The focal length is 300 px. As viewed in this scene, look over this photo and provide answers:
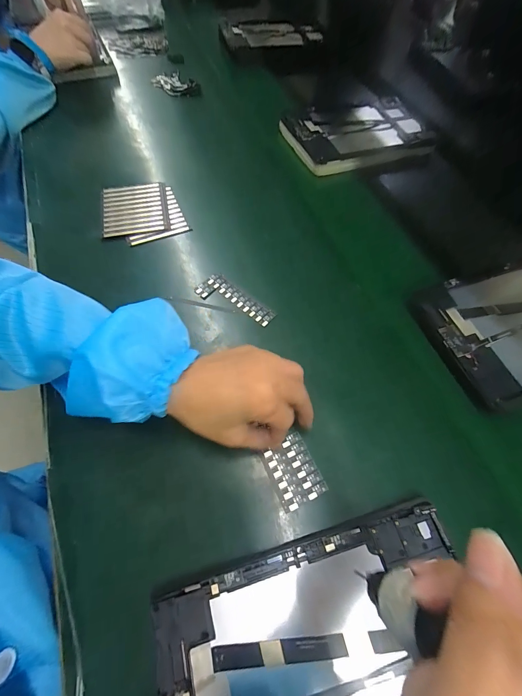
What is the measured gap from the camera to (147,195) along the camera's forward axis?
1.503ft

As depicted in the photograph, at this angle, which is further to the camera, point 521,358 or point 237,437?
point 521,358

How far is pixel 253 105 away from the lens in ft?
2.60

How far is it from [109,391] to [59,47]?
64.3 centimetres

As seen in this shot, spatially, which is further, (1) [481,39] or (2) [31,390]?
(1) [481,39]

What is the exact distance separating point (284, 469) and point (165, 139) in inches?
31.14

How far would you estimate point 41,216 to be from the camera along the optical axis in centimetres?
66.0

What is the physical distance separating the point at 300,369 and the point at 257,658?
0.21m

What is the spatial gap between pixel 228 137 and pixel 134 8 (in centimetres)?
34.7

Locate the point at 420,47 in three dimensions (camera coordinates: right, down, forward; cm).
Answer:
(39.2, -73.7, 73.8)

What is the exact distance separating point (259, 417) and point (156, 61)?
812 millimetres

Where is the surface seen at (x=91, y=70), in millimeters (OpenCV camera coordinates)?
(-327, -535, 580)

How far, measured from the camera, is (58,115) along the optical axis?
1.807 feet

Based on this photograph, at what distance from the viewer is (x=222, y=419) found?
8.91 inches

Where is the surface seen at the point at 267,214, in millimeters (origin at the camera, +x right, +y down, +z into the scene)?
(22, -430, 971)

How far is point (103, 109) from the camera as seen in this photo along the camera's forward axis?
56.9 cm

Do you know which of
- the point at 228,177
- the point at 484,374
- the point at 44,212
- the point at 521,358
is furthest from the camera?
the point at 228,177

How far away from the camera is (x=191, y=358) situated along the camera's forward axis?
9.59 inches

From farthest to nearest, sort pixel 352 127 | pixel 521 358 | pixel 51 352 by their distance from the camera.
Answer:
pixel 352 127 → pixel 521 358 → pixel 51 352

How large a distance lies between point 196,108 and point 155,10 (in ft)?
1.14

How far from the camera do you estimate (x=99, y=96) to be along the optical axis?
23.04 inches

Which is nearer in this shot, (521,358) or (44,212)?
(521,358)

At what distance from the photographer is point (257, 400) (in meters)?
0.22
